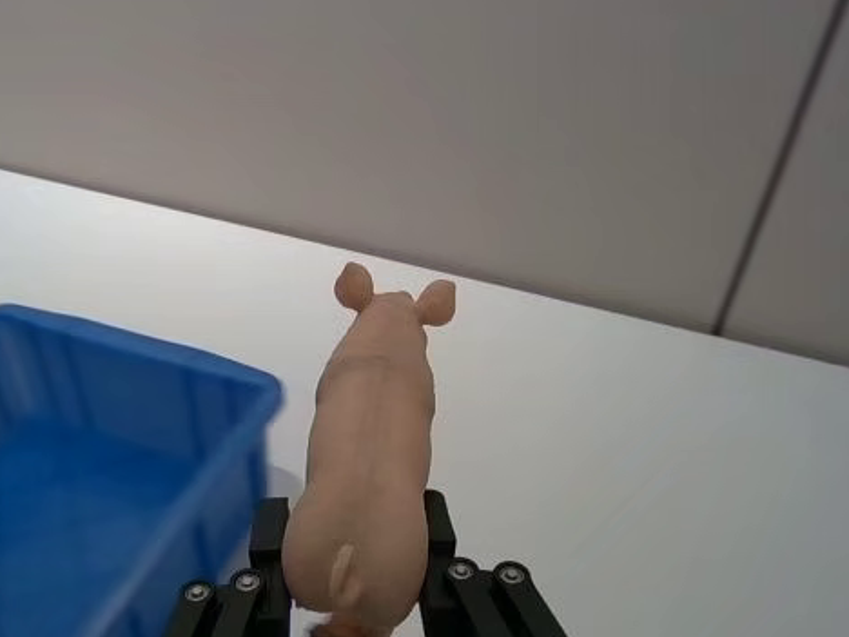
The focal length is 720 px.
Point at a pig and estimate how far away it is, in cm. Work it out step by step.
Position in the image: (367, 425)
Endpoints: (308, 460), (426, 477)
Apparent size = √((426 - 308)² + (477 - 460)²) = 119 px
True size ≈ 2.7 cm
Depth = focal length · true size / apparent size = 720 · 2.7 / 119 = 16.3 cm
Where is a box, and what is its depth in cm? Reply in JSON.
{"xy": [24, 336], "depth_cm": 38.0}
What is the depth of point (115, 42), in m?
0.58
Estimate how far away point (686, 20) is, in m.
0.41
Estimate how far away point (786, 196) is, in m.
0.43
